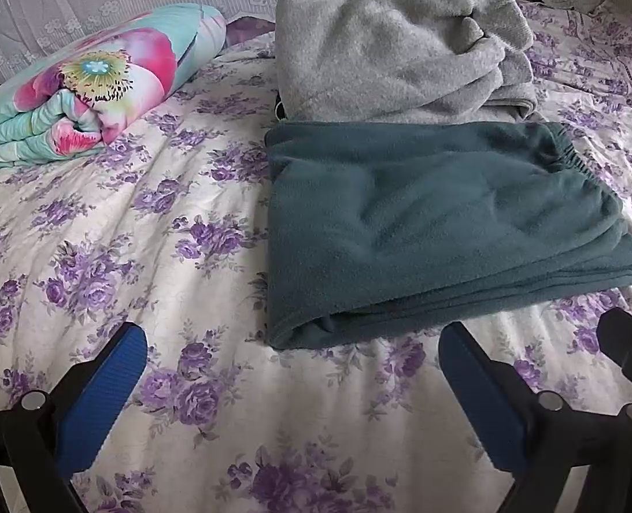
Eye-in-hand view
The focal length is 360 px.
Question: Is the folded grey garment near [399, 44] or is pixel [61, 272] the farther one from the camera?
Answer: folded grey garment near [399, 44]

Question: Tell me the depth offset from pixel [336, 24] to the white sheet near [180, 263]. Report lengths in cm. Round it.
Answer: -6

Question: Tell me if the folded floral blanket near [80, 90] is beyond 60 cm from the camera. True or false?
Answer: False.

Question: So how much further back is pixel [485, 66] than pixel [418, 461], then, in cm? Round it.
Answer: 11

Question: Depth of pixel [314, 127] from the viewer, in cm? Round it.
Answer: 25

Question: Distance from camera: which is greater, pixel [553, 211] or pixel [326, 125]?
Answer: pixel [326, 125]

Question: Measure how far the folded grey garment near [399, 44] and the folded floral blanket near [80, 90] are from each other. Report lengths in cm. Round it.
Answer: 32

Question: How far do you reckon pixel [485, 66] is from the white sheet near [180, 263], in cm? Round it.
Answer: 27

